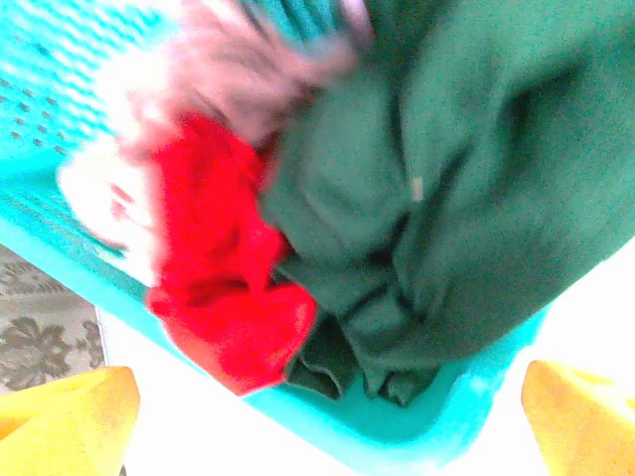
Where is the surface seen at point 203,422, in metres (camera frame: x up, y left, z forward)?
(-0.135, 0.084, 0.282)

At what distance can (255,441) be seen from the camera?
26.4 centimetres

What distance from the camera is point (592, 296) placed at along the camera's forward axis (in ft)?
0.637

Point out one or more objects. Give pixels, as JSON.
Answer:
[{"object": "teal plastic lattice basket", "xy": [60, 119]}, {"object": "dark green cloth t-shirt", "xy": [467, 179]}, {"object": "crumpled red-and-white printed t-shirt", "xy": [219, 268]}, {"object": "blurred pale pink t-shirt", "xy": [258, 70]}]

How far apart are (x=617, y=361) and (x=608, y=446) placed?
158 millimetres

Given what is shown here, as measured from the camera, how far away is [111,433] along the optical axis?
0.085 m

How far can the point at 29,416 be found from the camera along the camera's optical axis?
7.0 cm

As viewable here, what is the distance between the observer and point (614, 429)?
0.214 feet

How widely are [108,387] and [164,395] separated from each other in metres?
0.242

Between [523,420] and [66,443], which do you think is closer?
[66,443]

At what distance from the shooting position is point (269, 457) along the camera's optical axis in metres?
0.259

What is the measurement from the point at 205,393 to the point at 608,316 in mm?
257

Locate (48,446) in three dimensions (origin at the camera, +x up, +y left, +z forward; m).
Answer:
(-0.036, 0.047, 0.067)

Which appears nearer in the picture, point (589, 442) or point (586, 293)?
point (589, 442)

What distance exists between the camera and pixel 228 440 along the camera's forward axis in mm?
273

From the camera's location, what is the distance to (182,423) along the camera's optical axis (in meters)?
0.289
